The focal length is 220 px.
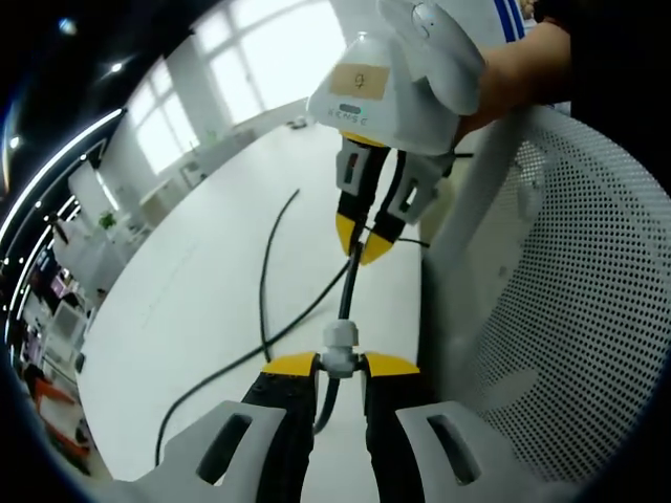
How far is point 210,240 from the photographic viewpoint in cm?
52.1

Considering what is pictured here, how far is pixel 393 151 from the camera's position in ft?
1.976

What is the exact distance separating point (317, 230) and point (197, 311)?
0.279 m

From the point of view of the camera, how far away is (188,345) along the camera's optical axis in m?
0.291

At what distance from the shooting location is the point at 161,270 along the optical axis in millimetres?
505

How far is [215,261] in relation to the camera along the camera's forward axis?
44.1 centimetres

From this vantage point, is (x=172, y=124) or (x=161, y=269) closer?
(x=161, y=269)

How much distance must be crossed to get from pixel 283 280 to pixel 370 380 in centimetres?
28.2

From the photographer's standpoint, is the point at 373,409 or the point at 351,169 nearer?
the point at 373,409

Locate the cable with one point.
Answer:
[346, 288]

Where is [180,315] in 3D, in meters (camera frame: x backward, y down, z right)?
(-0.346, 0.124, -0.315)

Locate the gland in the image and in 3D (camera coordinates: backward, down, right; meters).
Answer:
(338, 353), at (-0.110, 0.054, 0.000)

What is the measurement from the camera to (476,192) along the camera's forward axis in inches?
7.08

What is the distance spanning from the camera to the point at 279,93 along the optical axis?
194.9 cm

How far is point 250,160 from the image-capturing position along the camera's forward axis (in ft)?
3.446

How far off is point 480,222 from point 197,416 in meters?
0.424

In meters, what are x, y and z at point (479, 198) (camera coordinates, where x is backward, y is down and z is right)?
(-0.179, -0.053, 0.136)

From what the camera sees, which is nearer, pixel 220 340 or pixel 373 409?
pixel 373 409

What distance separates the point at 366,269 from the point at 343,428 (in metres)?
0.210
